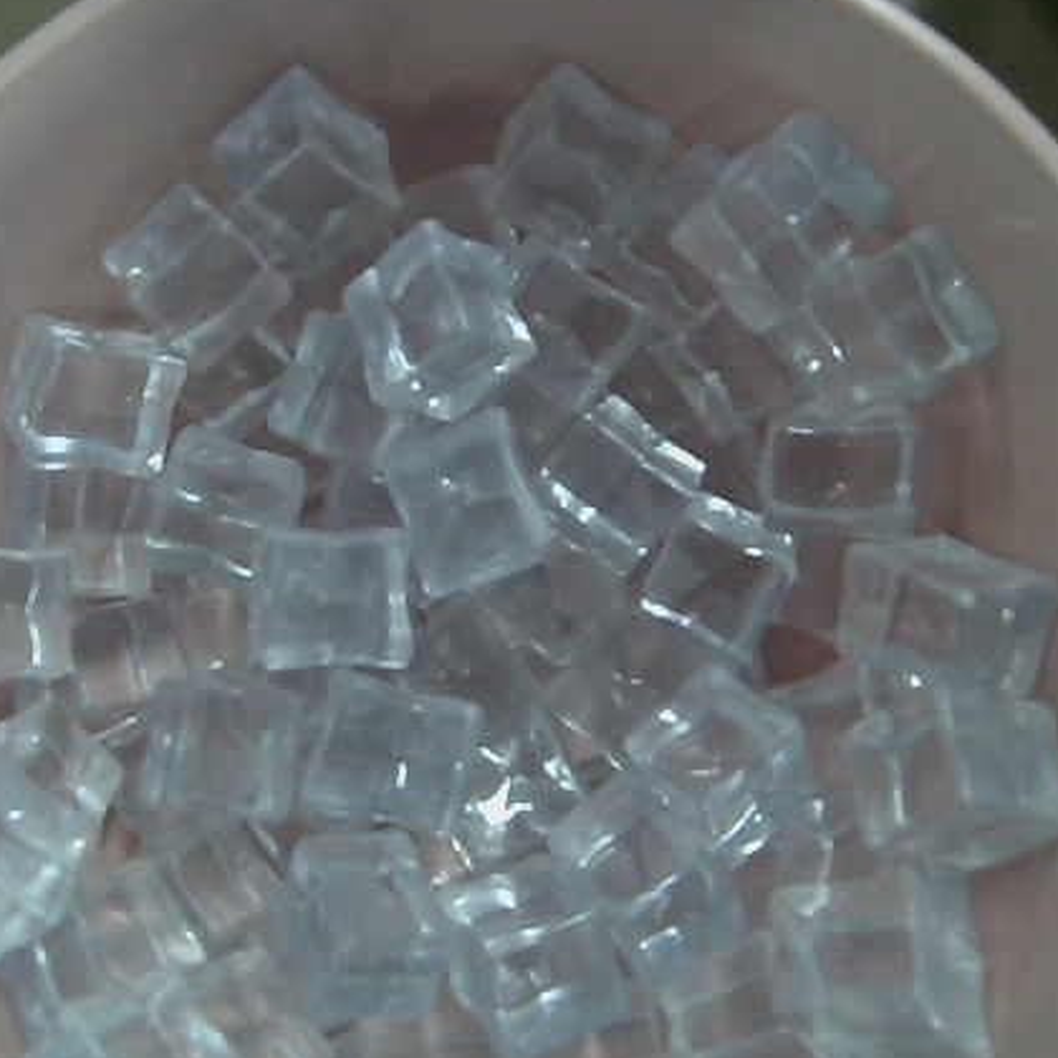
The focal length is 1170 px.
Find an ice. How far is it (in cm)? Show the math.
Position in the image: (89, 395)
Endpoints: (8, 379), (171, 411)
Span in pixels = sqrt((171 - 8)^2 + (411 - 379)^2) = 166 px
Physical span ≈ 2.7 cm
Distance = focal length * physical span / span in pixels = 1170 * 2.7 / 166 = 19.0 cm
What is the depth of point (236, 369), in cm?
20.7
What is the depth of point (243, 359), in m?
0.207
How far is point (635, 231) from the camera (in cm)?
19.9
